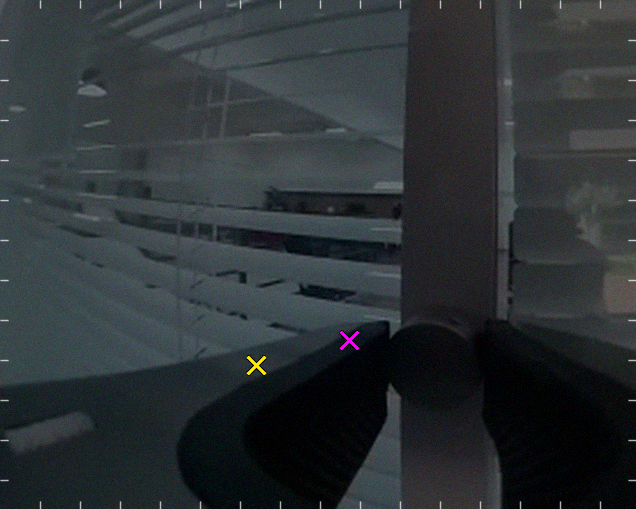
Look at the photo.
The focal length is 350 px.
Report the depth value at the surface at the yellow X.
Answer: Around 6.2 cm.
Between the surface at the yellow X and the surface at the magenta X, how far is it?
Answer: Approximately 2.2 cm.
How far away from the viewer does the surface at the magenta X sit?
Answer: The camera is 7.6 cm from the surface at the magenta X.
